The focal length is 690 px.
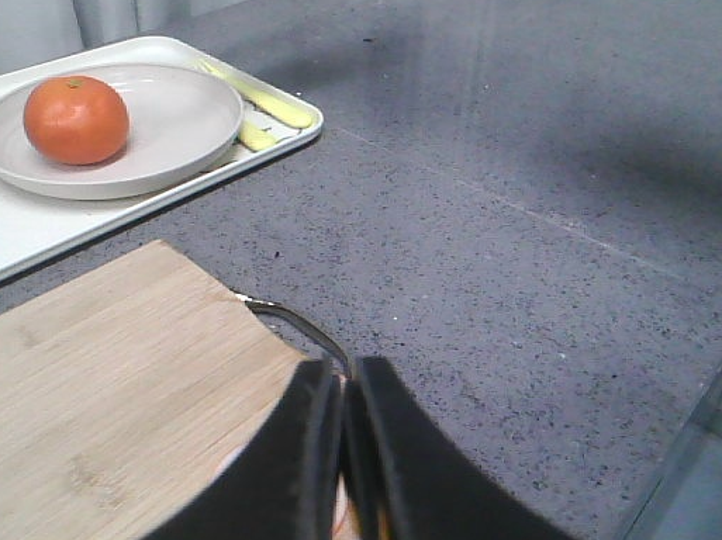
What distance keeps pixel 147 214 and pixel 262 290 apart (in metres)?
0.12

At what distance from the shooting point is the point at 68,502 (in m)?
0.29

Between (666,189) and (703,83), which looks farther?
(703,83)

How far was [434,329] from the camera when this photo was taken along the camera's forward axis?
39.5 cm

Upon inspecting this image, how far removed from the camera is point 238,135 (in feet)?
1.80

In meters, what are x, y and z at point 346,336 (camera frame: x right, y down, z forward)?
(-0.008, 0.038, 0.389)

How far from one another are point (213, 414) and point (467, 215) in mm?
239

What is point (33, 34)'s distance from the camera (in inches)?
26.02

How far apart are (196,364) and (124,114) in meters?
0.24

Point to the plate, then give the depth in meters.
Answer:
(171,113), 0.588 meters

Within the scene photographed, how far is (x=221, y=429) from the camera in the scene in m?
0.32

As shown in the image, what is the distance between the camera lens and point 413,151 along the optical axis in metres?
0.55

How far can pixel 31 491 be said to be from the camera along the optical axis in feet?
0.96

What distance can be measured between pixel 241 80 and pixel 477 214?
0.884 feet

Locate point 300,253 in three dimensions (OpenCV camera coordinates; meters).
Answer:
(-0.039, -0.011, 0.446)

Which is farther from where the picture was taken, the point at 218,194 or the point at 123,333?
the point at 218,194

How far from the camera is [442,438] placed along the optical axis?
3.66 inches

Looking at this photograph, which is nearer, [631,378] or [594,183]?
[631,378]
